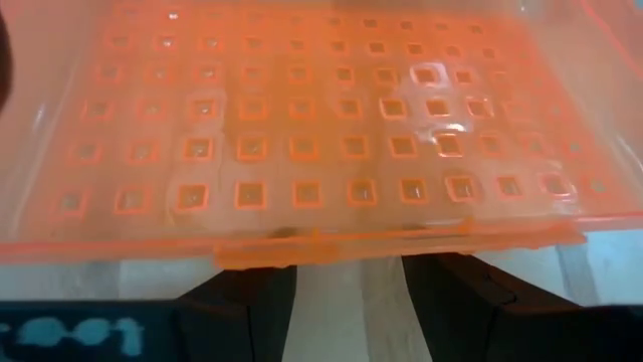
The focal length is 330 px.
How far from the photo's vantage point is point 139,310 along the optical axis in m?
0.035

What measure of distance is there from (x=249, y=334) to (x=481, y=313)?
44 millimetres

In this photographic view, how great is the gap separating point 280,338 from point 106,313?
52mm

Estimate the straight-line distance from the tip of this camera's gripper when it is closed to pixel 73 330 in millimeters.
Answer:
84

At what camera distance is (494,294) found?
62 millimetres

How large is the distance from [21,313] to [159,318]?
1.5 cm

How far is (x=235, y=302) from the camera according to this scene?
0.059 m

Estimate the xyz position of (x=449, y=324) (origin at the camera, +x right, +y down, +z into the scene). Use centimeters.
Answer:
(2.9, 3.2, 7.5)

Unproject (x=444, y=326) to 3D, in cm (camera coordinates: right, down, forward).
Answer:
(2.9, 3.4, 7.8)

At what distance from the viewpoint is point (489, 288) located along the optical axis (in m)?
0.065

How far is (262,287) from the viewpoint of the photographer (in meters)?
0.065

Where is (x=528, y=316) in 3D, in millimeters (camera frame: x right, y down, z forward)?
(33, 21, 51)

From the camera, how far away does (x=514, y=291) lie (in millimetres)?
64

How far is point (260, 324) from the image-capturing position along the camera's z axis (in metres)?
0.061

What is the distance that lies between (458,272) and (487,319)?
0.012 m

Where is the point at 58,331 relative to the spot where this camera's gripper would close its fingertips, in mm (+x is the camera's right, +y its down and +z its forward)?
(-38, -3, -75)

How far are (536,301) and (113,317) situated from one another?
0.067 meters

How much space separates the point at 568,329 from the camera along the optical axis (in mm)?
44

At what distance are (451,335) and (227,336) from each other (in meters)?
0.053

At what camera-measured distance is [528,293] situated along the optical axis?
6.3 cm
